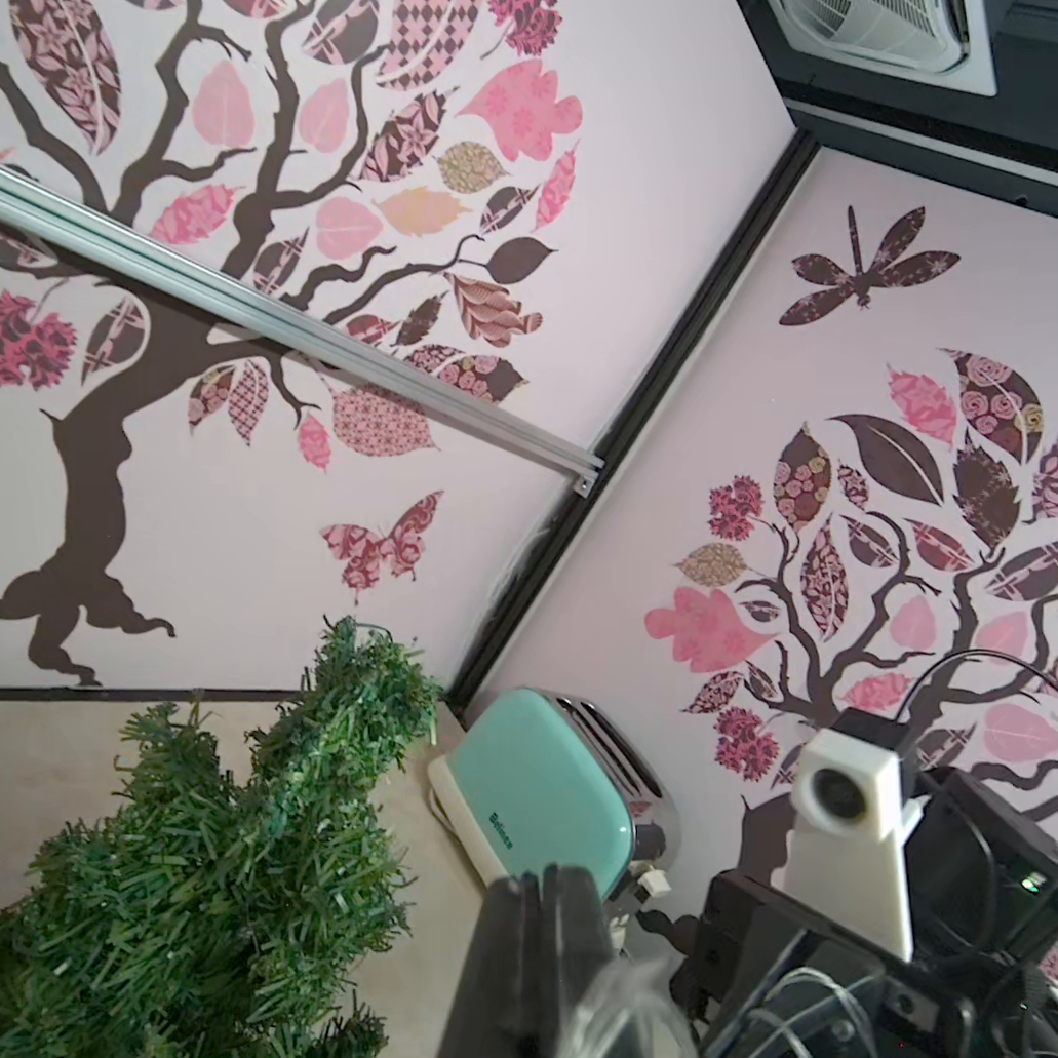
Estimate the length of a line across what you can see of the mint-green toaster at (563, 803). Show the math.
Real size ~ 22.6 cm
Edge pixels: (474, 863), (636, 756)
Size in pixels = sqrt((636 - 474)**2 + (863 - 756)**2) = 194 px
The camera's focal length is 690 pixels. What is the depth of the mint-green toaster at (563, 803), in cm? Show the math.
Depth = focal length * real size / size in pixels = 690 * 22.6 / 194 = 80.4 cm
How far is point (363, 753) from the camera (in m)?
0.267
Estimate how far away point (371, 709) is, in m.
0.260
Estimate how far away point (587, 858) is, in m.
0.749
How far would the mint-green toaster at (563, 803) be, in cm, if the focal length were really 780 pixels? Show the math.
Depth = focal length * real size / size in pixels = 780 * 22.6 / 194 = 90.9 cm
